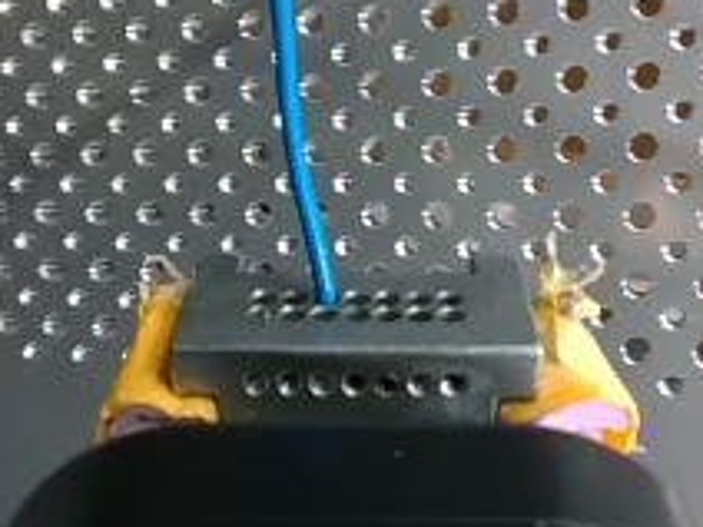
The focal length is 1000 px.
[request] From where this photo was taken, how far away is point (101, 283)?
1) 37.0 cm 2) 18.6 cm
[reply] 1
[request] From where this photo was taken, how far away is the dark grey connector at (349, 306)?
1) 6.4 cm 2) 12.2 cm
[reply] 2
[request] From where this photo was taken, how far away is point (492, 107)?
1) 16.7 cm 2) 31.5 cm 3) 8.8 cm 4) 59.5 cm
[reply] 2
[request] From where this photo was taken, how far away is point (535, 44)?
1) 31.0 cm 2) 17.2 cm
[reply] 1
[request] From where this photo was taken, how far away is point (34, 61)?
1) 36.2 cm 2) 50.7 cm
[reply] 1
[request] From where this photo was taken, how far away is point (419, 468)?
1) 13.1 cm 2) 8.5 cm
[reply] 2
